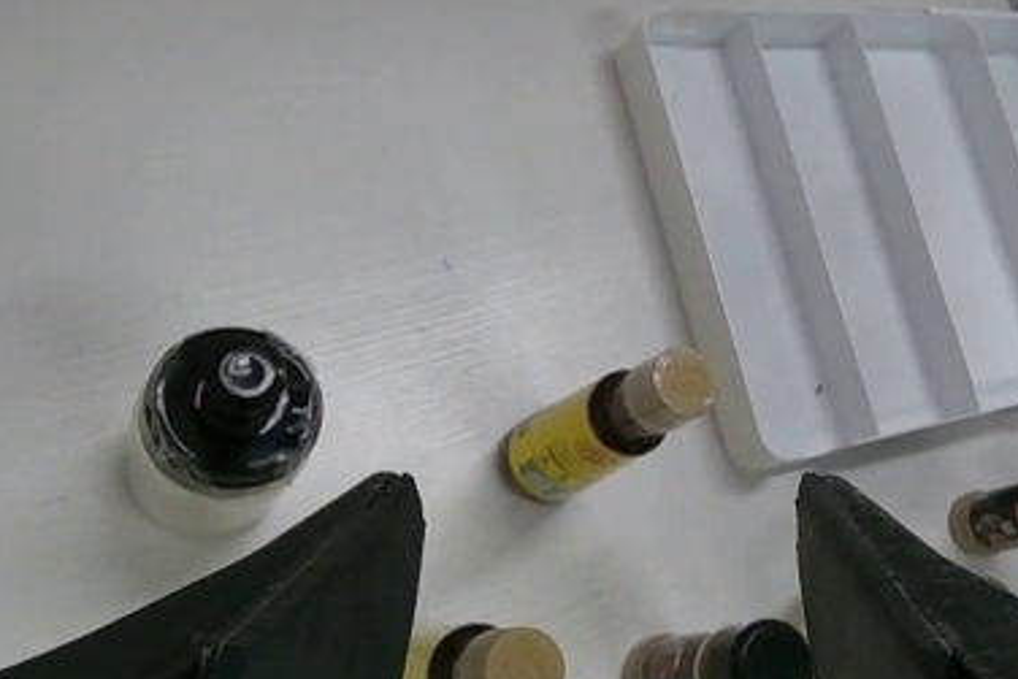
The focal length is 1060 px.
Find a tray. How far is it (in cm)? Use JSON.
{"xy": [897, 220], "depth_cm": 66.4}
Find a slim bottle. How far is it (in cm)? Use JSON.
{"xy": [607, 423], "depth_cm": 42.1}
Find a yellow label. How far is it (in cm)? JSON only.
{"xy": [561, 455], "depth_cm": 45.7}
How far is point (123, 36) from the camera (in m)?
0.485
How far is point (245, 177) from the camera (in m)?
0.494
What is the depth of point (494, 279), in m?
0.538
